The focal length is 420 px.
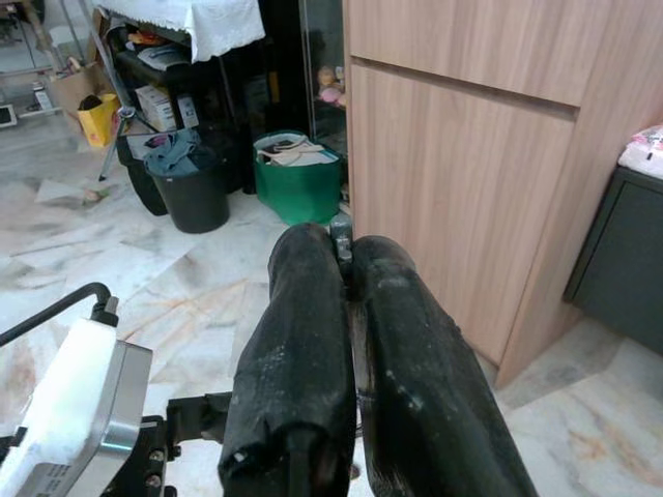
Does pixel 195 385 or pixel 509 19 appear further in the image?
pixel 195 385

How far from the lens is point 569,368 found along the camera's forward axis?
1067 mm

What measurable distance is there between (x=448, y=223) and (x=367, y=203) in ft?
1.021

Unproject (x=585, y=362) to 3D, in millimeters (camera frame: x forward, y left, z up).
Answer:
(1074, -691, -316)

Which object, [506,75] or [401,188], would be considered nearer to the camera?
[506,75]

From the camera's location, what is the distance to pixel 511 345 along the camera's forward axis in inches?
36.83

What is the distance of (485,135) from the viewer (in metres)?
0.784

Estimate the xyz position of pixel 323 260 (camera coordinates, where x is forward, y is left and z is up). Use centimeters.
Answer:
(7.9, 0.0, -0.3)

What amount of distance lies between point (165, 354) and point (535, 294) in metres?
0.991

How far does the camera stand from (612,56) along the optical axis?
57.0 cm

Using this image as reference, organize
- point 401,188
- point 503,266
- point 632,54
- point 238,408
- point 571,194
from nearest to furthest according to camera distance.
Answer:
1. point 238,408
2. point 632,54
3. point 571,194
4. point 503,266
5. point 401,188

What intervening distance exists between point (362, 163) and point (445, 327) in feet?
3.671

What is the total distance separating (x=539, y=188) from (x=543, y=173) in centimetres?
3.2

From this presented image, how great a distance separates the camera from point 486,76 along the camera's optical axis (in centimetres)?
72.9

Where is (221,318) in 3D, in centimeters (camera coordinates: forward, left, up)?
(130.5, 32.5, -23.7)

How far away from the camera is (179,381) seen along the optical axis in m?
1.126

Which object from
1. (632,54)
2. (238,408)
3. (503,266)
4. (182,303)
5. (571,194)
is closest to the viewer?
(238,408)

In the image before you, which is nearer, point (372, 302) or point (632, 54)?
point (372, 302)

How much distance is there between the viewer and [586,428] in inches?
36.89

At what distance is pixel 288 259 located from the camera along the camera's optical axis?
0.081 metres

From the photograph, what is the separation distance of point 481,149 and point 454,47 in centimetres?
19.7

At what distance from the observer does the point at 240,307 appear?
134.2 cm

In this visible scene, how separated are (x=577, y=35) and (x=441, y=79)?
0.886 feet
